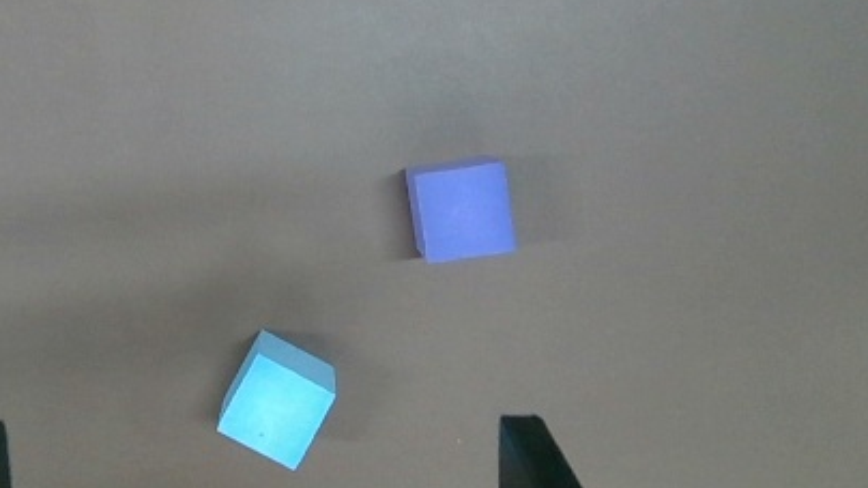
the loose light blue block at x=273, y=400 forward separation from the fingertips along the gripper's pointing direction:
37 centimetres
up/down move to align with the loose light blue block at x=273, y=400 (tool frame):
down 16 centimetres
